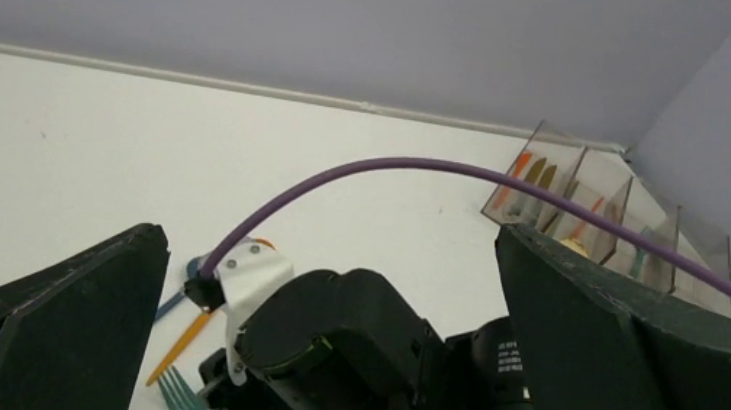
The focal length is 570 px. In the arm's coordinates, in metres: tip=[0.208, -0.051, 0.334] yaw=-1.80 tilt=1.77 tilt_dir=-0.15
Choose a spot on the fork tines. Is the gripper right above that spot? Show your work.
Fork tines: at (183, 397)
Going straight down, the gripper lands: below the picture
Offset right in the picture ≈ -0.018 m
Offset up in the picture ≈ 0.125 m
Picture right, in the arm's axes = (cos(yaw), sin(yaw)) = (cos(-1.80), sin(-1.80)) = (-0.227, -0.974)
Picture up, in the arm's axes = (-sin(yaw), cos(yaw)) = (0.974, -0.227)
Move = offset right × picture right + offset up × picture up = -0.018 × (-0.227, -0.974) + 0.125 × (0.974, -0.227) = (0.126, -0.011) m
Goal = tip + move = (0.208, -0.051) + (0.126, -0.011) = (0.334, -0.062) m
Length of the move = √(0.126² + (-0.011)²) = 0.126 m
Lined up (within 0.02 m)? 0.126 ≥ 0.02, so no
